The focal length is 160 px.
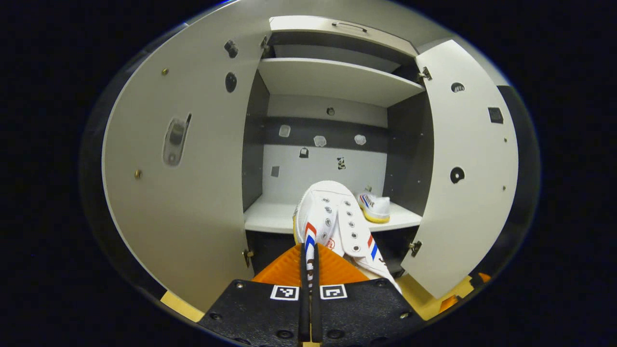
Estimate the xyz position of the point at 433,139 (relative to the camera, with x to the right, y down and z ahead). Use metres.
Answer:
(0.317, -0.102, 0.282)

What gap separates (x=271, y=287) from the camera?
2.38 inches

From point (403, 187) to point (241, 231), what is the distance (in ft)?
1.532

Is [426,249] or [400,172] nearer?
[426,249]

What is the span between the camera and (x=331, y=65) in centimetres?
28.2

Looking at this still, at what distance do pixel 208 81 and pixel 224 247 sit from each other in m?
0.263

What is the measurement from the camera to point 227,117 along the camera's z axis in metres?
0.188

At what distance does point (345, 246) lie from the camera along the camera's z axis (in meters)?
0.138

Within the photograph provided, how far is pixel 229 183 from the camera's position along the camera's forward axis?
0.223m

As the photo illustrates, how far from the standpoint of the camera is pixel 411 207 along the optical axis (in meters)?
0.364

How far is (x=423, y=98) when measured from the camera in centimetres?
28.7

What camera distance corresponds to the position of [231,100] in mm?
187

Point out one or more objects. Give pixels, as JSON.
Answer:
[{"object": "white shoe", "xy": [332, 220]}]

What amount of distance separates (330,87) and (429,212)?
1.612ft

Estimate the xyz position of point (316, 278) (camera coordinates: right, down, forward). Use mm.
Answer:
(6, 72, 74)

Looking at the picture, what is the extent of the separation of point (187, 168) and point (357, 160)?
0.509 meters

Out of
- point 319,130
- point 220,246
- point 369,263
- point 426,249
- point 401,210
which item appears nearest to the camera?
point 369,263

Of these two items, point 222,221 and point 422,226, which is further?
point 422,226
